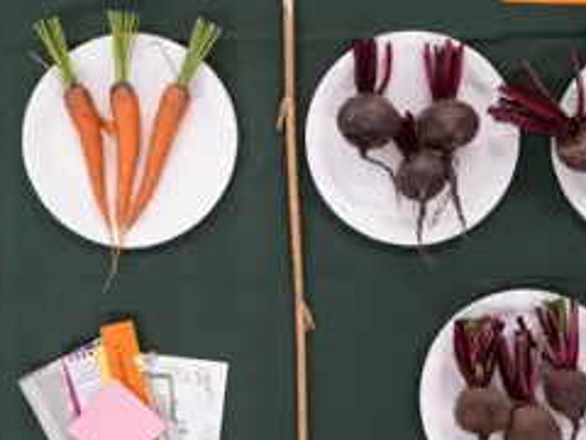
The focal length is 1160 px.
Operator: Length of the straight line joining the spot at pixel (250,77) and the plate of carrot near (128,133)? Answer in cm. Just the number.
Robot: 15.1
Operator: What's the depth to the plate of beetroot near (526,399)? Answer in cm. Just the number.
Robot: 124.0
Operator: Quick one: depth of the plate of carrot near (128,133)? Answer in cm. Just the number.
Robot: 124.3
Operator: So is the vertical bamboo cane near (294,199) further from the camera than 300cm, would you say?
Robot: No
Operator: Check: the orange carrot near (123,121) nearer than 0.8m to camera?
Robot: No
